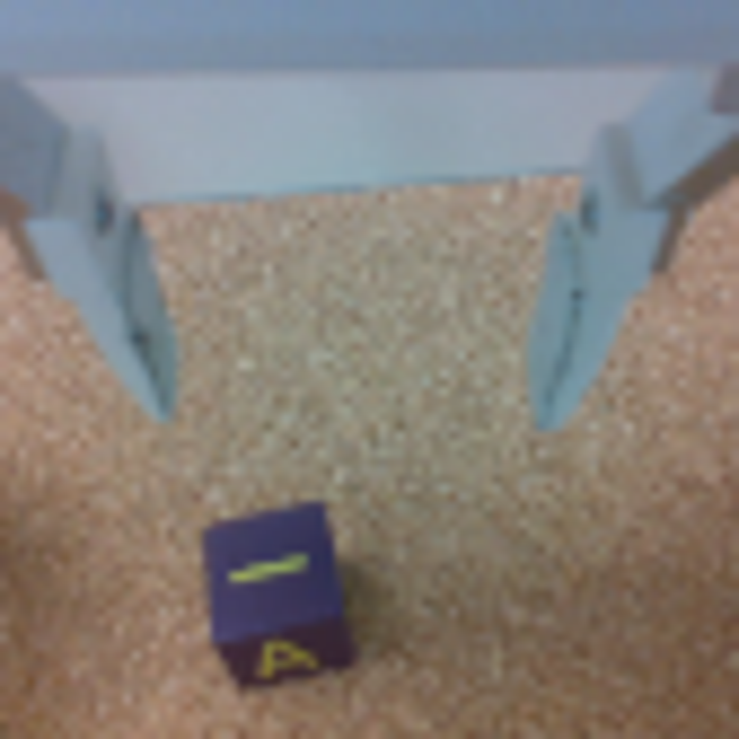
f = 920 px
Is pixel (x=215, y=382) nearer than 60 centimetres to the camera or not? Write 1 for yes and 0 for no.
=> 1
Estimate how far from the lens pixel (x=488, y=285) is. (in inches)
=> Approximately 13.6 inches.
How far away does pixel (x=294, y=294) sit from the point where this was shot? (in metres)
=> 0.350 metres or so.
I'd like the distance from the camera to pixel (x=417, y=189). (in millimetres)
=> I'd estimate 379 millimetres.
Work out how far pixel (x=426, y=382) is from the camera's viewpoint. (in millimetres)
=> That's 319 millimetres.
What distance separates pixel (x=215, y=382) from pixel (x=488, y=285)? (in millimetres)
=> Roughly 106 millimetres in a straight line.
